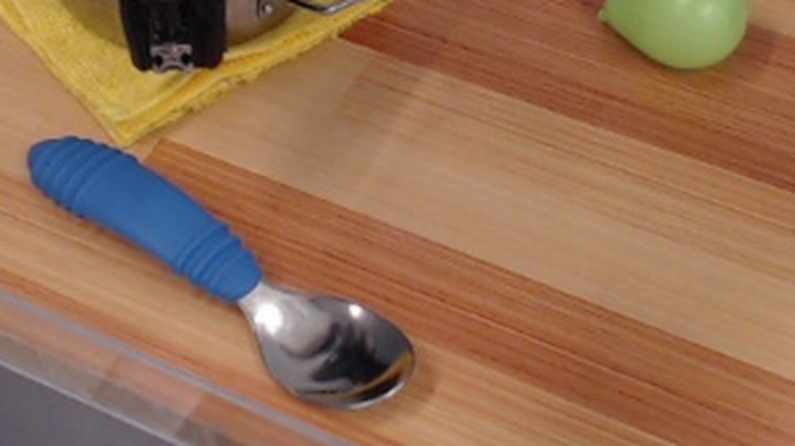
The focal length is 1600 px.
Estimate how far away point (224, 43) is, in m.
0.442
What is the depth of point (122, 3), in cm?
42.5
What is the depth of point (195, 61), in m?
0.455
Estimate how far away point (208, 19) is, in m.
0.431
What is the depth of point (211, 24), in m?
0.433
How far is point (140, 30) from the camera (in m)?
0.432
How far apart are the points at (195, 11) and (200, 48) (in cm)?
2.5
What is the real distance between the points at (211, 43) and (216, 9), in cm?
2.4
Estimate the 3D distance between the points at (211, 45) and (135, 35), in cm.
2.6
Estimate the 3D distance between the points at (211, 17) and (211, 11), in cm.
0.2
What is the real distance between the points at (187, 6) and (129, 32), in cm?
2.7
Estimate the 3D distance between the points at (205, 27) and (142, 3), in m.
0.026
